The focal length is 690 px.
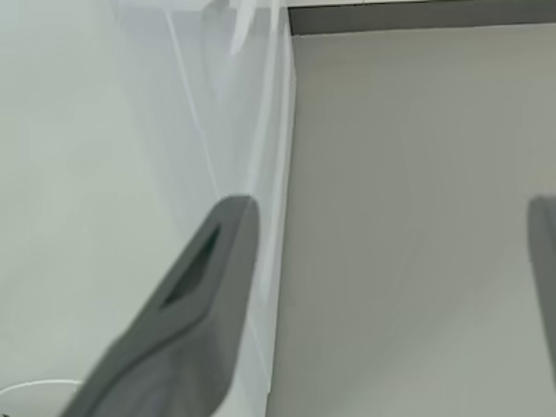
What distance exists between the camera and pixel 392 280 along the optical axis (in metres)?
0.64

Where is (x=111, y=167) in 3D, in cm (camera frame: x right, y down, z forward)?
(-7.2, -1.9, 31.4)

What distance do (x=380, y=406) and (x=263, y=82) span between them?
29.4cm

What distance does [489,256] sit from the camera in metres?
0.64

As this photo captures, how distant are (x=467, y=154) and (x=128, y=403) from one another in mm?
709

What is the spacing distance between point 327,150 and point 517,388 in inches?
13.82

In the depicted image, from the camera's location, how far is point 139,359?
8.5cm

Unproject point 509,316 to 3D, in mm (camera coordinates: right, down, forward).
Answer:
(206, 96, 596)

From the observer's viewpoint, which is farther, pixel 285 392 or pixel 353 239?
pixel 353 239

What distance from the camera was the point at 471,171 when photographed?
0.73 metres

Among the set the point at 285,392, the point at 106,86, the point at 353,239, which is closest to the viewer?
the point at 106,86

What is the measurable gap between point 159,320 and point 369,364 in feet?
1.70

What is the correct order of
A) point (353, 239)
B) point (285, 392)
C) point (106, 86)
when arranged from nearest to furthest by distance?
1. point (106, 86)
2. point (285, 392)
3. point (353, 239)

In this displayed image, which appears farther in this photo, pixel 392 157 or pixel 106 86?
pixel 392 157

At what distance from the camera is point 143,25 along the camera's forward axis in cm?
29.2

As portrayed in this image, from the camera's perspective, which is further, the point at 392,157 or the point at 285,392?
the point at 392,157

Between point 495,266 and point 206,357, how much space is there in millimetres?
587

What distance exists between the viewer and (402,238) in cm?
67.9

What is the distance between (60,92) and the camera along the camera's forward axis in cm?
28.4

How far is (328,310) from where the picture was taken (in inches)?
24.90

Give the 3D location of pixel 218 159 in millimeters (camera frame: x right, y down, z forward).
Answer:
(-34, -30, 410)

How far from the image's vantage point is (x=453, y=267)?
2.111ft

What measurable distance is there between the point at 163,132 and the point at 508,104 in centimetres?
59.0
